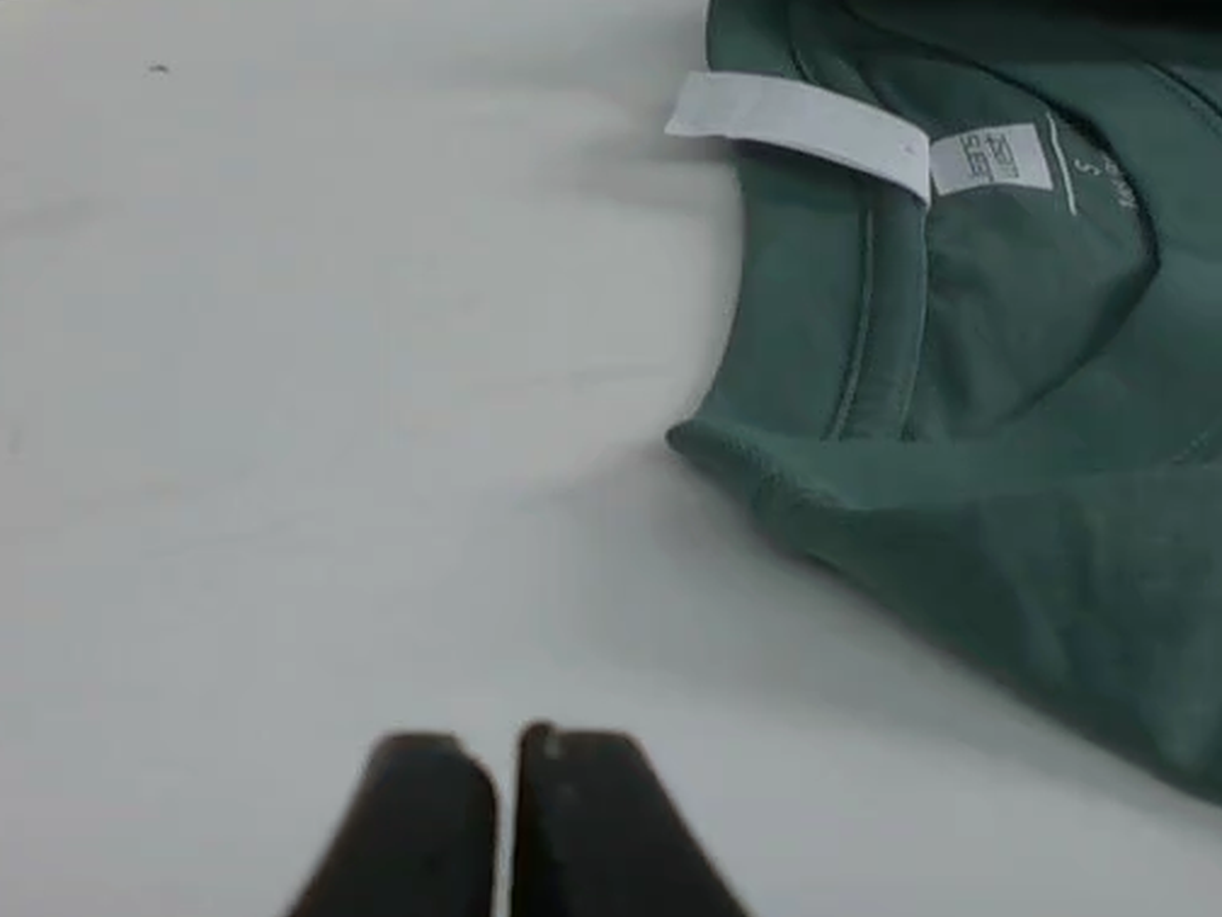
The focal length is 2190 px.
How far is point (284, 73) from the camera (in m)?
0.413
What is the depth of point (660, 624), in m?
0.308
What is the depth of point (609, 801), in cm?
10.5
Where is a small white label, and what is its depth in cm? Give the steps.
Pixel: (757, 110)
Edge pixels: (683, 94), (927, 158)
Size in the image = √((927 - 683)² + (158 - 94)²) = 252 px
True size ≈ 4.5 cm
Distance from the camera = focal length × true size / size in the image = 2190 × 4.5 / 252 = 39.1 cm
